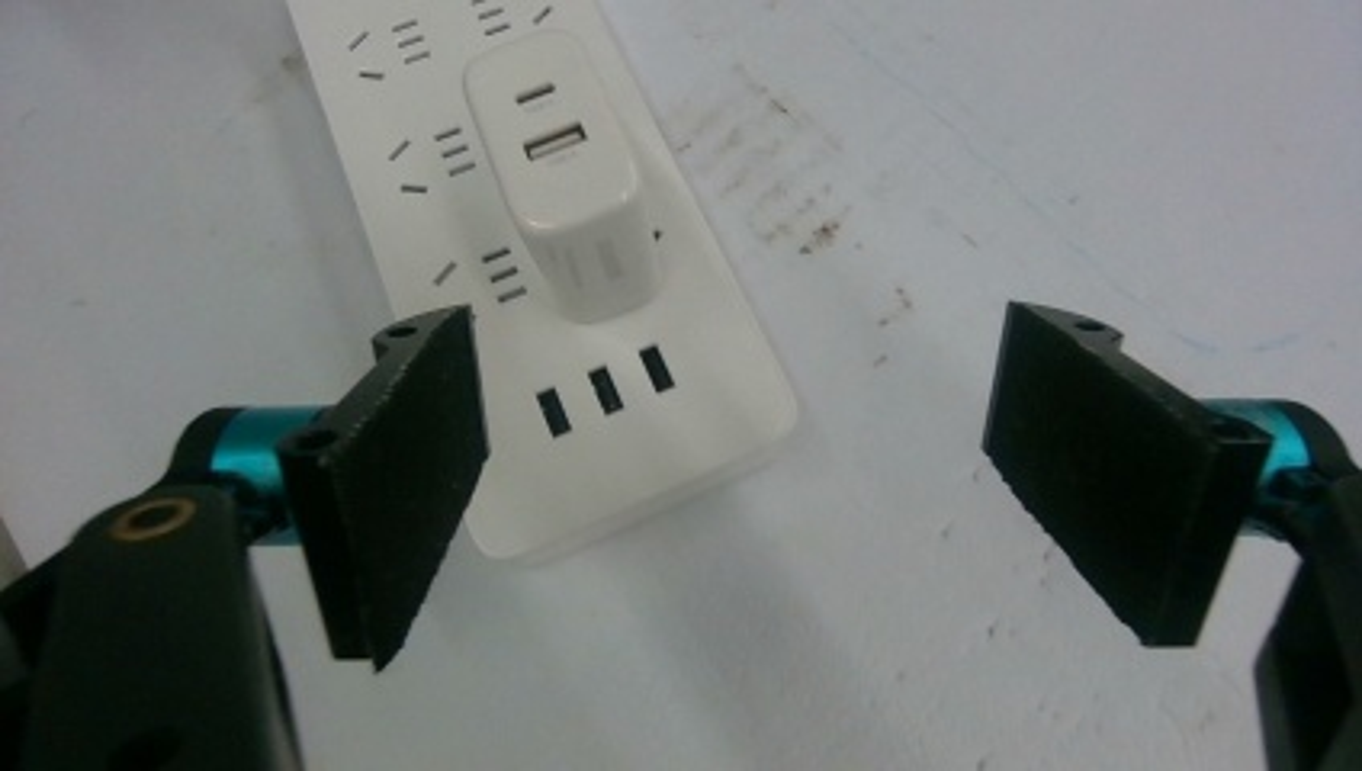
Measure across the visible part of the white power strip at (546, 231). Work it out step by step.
Actual size ~ 8.6 cm
Edge pixels: (385, 288), (686, 183)
Size in the image = sqrt((686 - 385)**2 + (288 - 183)**2) = 319 px
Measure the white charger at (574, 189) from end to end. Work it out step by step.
Actual size ~ 6.3 cm
Edge pixels: (515, 43), (622, 308)
Size in the image = sqrt((622 - 515)**2 + (308 - 43)**2) = 286 px
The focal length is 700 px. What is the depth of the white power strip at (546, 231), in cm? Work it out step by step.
Depth = focal length * actual size / size in the image = 700 * 8.6 / 319 = 18.9 cm
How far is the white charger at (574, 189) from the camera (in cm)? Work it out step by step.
Depth = focal length * actual size / size in the image = 700 * 6.3 / 286 = 15.4 cm
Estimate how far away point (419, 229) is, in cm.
19.0
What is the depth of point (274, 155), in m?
0.230
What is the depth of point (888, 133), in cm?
23.4
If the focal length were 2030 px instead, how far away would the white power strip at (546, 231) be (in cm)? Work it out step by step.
Depth = focal length * actual size / size in the image = 2030 * 8.6 / 319 = 54.7 cm
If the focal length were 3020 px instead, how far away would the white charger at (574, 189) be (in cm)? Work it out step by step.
Depth = focal length * actual size / size in the image = 3020 * 6.3 / 286 = 66.5 cm
